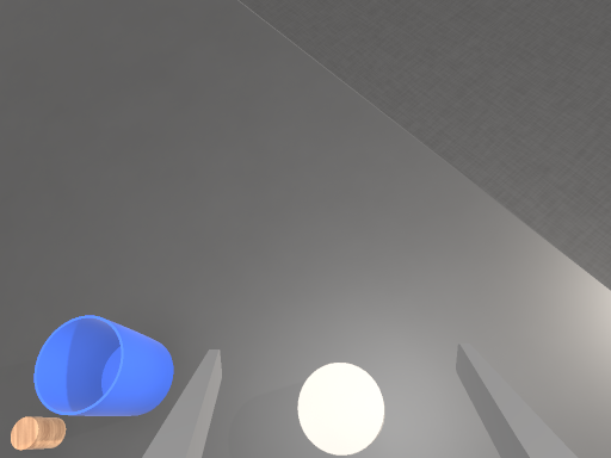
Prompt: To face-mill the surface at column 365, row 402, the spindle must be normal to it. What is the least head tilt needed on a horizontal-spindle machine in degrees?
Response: 90

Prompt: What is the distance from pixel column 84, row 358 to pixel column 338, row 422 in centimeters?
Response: 19

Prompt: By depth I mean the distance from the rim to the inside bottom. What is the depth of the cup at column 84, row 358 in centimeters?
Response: 7

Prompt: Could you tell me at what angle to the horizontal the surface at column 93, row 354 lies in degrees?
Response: 88

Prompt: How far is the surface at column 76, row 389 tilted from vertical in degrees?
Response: 1

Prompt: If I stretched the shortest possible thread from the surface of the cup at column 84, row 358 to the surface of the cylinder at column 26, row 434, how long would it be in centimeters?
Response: 4

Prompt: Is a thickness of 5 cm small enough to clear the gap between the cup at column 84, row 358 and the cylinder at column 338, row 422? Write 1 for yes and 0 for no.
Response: 1

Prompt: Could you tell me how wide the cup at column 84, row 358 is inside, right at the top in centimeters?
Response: 6

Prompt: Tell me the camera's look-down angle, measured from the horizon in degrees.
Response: 64

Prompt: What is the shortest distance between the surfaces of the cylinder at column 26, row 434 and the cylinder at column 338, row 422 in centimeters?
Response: 19

